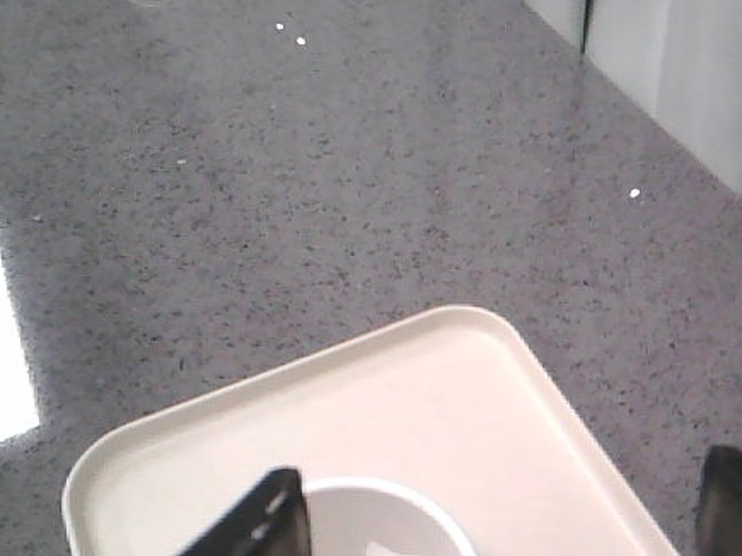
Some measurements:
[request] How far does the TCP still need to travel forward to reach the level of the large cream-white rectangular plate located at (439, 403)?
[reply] The gripper's remaining advance to be level with the large cream-white rectangular plate located at (439, 403) is 27.4 centimeters.
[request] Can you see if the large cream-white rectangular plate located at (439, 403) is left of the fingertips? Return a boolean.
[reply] true
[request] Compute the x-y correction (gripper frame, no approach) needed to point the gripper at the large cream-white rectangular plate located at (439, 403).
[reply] Aligning the claw with the large cream-white rectangular plate located at (439, 403) in the tool frame takes 3.3 centimeters left and 12.8 centimeters down.
